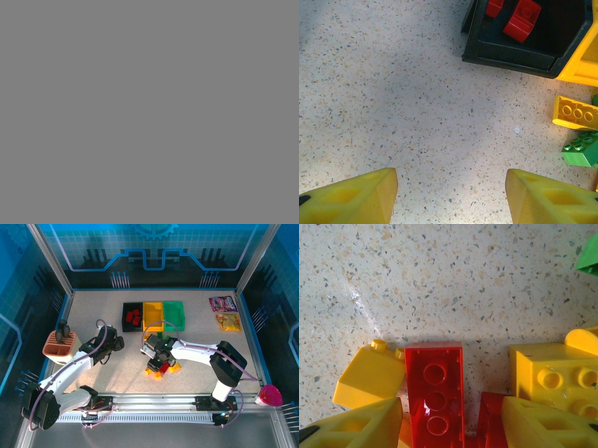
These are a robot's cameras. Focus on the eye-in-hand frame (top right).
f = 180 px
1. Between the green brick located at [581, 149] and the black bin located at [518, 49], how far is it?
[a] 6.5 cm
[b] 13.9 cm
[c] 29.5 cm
b
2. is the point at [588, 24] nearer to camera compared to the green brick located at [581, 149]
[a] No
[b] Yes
b
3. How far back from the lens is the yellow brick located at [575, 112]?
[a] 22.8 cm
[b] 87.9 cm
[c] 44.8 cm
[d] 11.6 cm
a
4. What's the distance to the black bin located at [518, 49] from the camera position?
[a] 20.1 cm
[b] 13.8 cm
a
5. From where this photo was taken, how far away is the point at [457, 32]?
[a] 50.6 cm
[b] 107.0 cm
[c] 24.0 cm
c
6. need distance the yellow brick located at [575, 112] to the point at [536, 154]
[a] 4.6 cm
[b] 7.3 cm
b
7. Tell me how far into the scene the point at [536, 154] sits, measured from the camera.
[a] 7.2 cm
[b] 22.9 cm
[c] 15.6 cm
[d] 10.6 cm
b
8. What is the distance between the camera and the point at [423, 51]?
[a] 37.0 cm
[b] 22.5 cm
b
